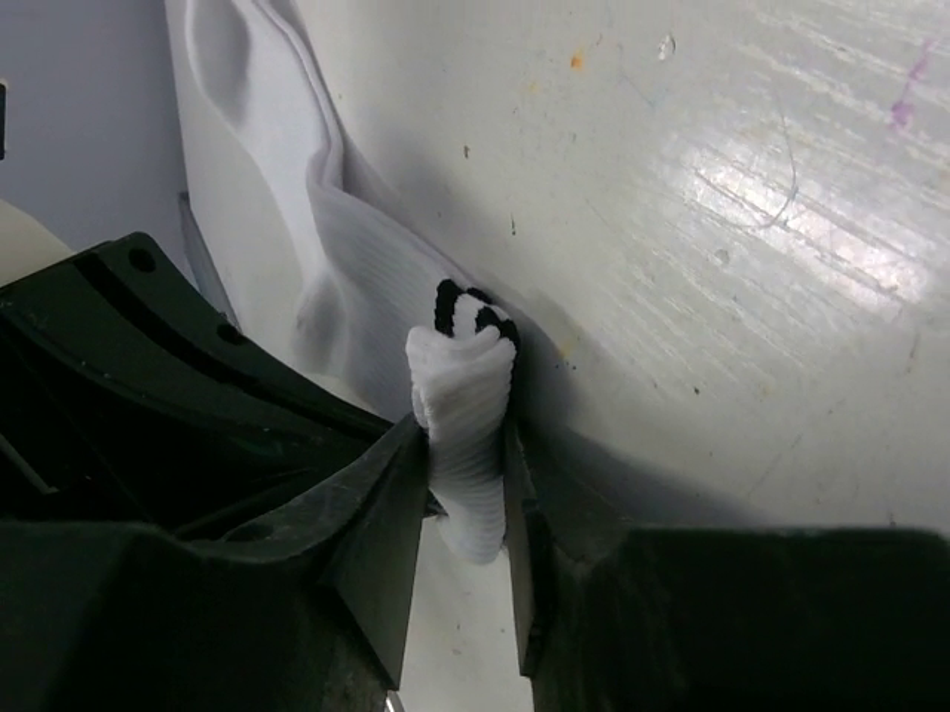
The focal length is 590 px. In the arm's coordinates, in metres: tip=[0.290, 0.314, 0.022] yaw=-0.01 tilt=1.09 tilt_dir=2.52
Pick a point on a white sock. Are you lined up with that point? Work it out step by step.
White sock: pixel (377, 282)
Where the gripper would land, going straight down: (504, 414)
Offset right in the image ≈ -0.060 m
Offset up in the image ≈ 0.025 m
Image right, in the arm's axes = (cos(yaw), sin(yaw)) = (cos(-0.01), sin(-0.01)) = (1.000, -0.010)
Image up, in the arm's axes = (-sin(yaw), cos(yaw)) = (0.010, 1.000)
Move = offset right × image right + offset up × image up = -0.060 × (1.000, -0.010) + 0.025 × (0.010, 1.000) = (-0.060, 0.026) m
Target = tip + move = (0.290, 0.314) + (-0.060, 0.026) = (0.230, 0.340) m
Distance to move = √((-0.060)² + 0.026²) = 0.065 m
Lined up (within 0.02 m)? 0.065 ≥ 0.02, so no
